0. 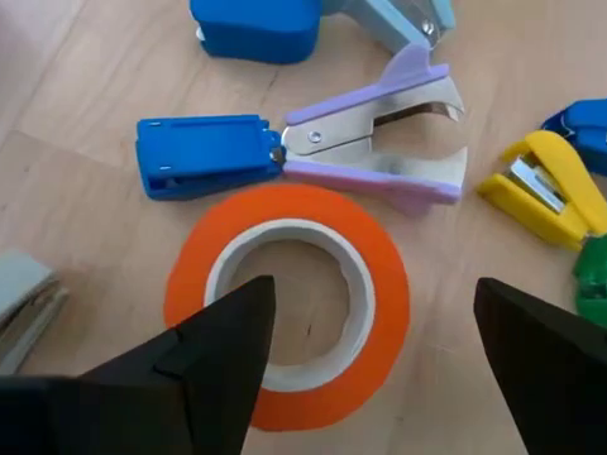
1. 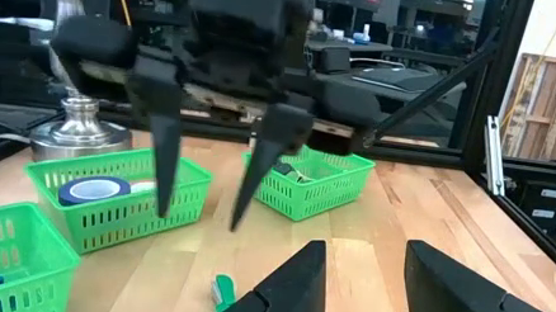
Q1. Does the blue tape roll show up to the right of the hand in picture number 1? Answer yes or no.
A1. no

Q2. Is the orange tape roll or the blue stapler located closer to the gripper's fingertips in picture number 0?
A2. the orange tape roll

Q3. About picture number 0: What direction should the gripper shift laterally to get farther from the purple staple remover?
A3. right

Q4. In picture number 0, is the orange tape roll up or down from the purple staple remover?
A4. down

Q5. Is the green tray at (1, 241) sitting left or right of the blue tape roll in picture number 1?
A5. left

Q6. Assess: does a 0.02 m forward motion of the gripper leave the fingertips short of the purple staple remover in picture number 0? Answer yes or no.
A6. yes

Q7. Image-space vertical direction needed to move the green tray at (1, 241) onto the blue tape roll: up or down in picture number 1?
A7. up

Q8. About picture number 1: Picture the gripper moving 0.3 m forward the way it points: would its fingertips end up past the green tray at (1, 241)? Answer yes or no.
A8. yes

